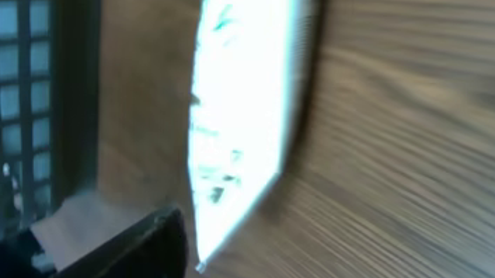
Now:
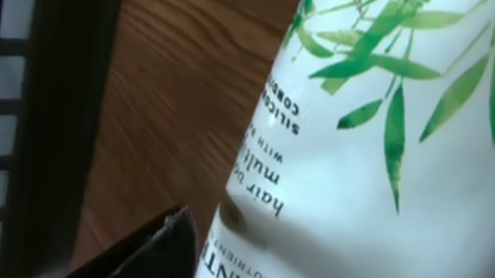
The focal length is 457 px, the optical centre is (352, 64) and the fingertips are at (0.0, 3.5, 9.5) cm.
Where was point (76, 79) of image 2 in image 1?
[81, 55]
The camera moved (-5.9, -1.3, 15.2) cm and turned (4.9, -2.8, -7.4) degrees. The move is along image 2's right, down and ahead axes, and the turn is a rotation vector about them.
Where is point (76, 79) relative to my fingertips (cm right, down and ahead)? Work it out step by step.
Match in image 1: (81, 55)
Lens distortion: small
Without the rotation = (81, 55) rotated by (-4.9, 2.8, 7.4) degrees = (111, 61)
Shift in x = 111 − 76 = 35 px
Pixels from centre = 111 − 352 = -241 px
Depth = (focal length × move right − pixels from centre × move ahead) / shift = (457 × (-5.9) − (-241) × 15.2) / 35 = (-2696.3 − (-3663.2)) / 35 = 966.9 / 35 = 27.6 cm
Right of the camera ≈ -16.8 cm
Down from the camera ≈ 0.9 cm
From the fingertips = (right, down, depth) − fingertips = (-16.8, 0.9, 27.6) − (0.0, 3.5, 9.5) = (-16.8, -2.6, 18.1) cm
Between the fingers? no
